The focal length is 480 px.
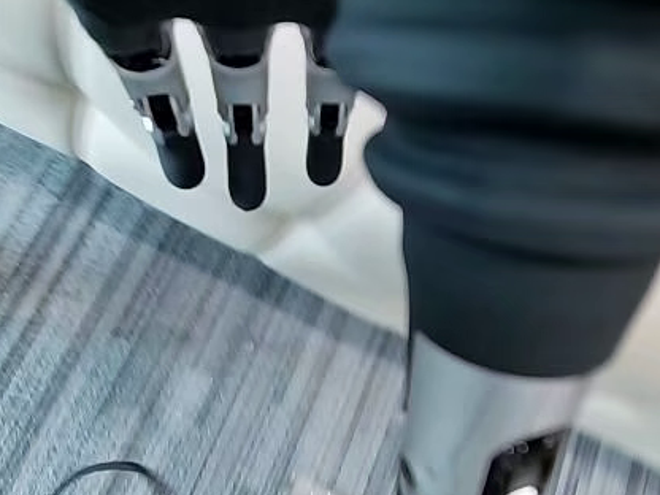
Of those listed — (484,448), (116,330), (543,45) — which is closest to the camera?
(543,45)

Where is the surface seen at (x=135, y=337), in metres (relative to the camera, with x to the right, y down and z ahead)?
(-0.231, 0.105, 0.549)

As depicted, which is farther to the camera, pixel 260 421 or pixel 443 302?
pixel 260 421

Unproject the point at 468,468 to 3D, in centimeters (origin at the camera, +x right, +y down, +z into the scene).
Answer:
(2.1, 3.4, 7.4)

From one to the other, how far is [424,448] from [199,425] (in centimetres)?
54.0

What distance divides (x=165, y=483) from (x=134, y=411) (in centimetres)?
9.1

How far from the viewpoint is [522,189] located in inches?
2.16

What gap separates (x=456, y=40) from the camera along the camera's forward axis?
0.052 m

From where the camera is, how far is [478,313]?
0.208ft

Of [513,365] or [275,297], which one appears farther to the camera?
[275,297]

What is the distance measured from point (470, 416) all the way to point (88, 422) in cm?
56.2

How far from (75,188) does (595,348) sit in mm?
600

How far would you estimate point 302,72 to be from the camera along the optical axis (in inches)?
8.67

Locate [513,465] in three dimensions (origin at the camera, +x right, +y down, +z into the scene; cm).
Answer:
(2.8, 3.3, 7.3)

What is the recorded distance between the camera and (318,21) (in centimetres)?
6.7

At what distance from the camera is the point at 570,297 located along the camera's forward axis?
6.0 centimetres

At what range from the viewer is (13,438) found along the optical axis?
491 millimetres

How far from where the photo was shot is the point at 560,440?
7.4 cm

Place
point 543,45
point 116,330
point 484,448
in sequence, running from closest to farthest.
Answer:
point 543,45 → point 484,448 → point 116,330

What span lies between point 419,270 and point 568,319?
0.063 ft

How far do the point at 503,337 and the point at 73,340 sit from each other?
569 millimetres

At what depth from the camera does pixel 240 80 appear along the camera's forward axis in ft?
0.466

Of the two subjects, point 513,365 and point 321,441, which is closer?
point 513,365
